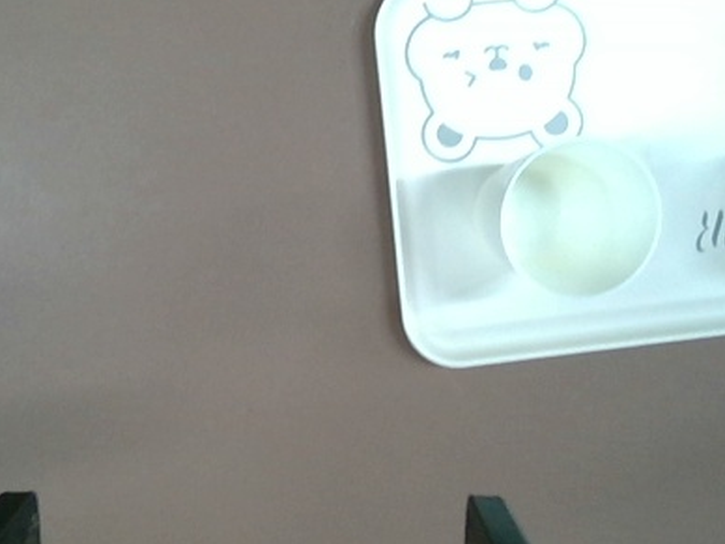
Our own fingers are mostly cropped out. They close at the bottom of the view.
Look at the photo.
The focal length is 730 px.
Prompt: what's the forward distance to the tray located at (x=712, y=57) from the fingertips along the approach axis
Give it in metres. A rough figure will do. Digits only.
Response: 0.26

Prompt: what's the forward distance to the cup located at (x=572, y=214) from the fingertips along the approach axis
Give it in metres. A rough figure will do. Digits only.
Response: 0.26

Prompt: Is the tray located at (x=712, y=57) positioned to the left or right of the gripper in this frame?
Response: right

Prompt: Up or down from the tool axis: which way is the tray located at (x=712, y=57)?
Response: up

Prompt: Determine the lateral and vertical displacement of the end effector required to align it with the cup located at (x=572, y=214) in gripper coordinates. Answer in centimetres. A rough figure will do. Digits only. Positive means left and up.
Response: (-17, 7)

